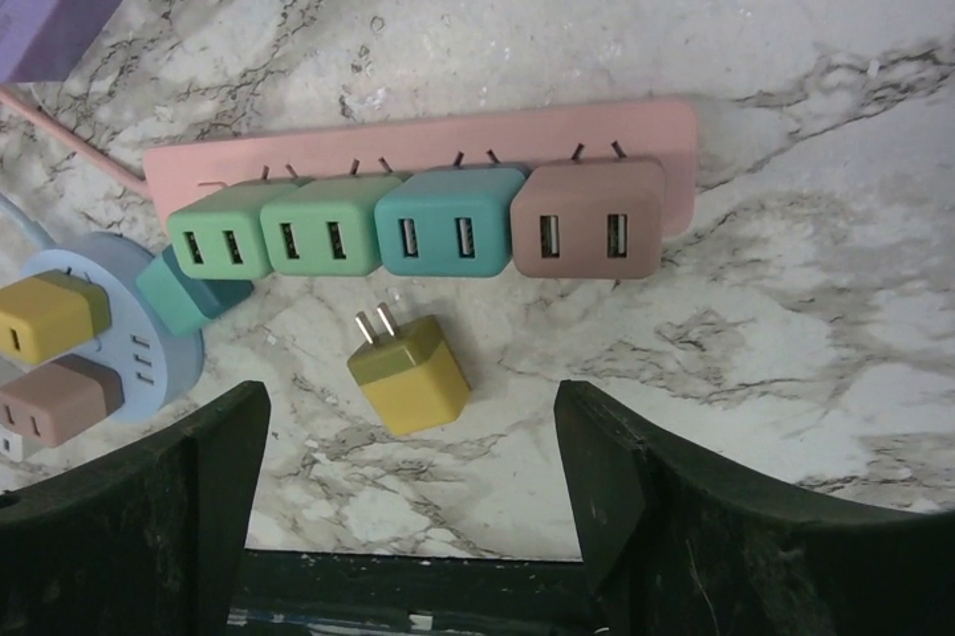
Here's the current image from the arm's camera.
Prompt: To get the pink power strip sliding toward the teal plug at (189, 301), which side of it do I hit, left or right, camera view?
Response: right

Prompt: Which sideways direction, left or right, would bring the gripper nearer to the teal plug at (189, 301) as the camera sees it?
Response: left

Prompt: To shove the pink power strip toward the middle of the image, which side of it do you press on, right or left?
Response: right

Prompt: Working up from the photo's lower edge, would the yellow plug at (402, 367) be met sooner than the pink power strip?
Response: yes

